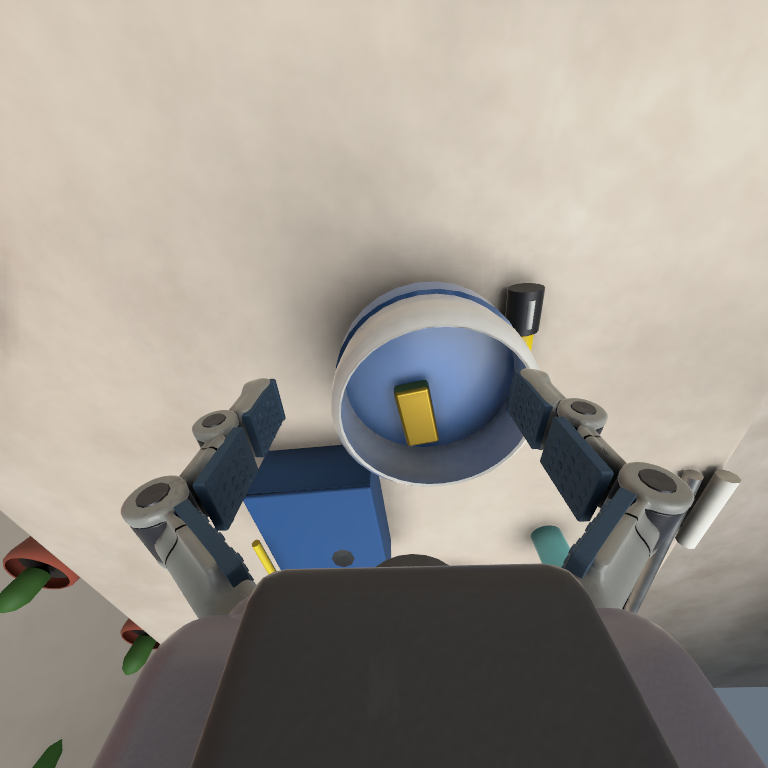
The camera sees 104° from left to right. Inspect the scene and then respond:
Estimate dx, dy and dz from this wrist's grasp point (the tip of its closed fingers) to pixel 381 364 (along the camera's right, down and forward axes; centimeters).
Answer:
(-0.7, -1.8, 7.5)

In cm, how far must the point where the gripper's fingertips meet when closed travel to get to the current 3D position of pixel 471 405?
11.2

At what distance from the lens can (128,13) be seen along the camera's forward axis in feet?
0.550

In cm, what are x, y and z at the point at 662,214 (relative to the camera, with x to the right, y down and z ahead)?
(19.9, -12.1, 21.3)

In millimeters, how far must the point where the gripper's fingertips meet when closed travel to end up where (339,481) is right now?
173

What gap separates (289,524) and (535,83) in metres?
0.388

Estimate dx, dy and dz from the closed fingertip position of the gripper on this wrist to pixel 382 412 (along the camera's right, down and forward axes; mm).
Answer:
(-6, 18, 96)

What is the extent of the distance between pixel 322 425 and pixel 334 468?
0.047 m

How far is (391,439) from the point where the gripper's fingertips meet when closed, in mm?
118

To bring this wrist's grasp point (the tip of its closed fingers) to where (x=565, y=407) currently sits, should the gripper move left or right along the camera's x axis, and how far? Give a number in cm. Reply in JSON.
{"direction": "right", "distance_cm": 5.9}

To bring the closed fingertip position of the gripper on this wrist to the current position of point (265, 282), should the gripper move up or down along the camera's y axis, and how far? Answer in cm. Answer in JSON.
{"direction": "up", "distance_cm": 8.7}

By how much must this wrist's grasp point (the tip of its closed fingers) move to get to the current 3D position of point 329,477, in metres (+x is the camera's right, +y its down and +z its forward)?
(-0.057, 0.086, 0.148)

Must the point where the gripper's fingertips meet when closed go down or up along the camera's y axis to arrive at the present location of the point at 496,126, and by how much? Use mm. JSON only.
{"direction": "up", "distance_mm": 169}

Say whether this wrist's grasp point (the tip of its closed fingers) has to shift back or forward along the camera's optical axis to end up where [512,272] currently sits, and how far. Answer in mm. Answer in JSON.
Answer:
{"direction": "forward", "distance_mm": 95}

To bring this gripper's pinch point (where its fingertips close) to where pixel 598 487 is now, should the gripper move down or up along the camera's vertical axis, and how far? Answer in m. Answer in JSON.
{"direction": "down", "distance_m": 0.025}

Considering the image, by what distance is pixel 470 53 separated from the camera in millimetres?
174

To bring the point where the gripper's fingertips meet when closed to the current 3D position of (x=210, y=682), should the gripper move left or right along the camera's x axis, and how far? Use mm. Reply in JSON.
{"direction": "left", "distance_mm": 27}

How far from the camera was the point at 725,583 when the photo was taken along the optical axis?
1.875 m

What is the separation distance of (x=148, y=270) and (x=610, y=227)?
35.5 cm

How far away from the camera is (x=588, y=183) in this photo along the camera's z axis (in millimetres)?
205
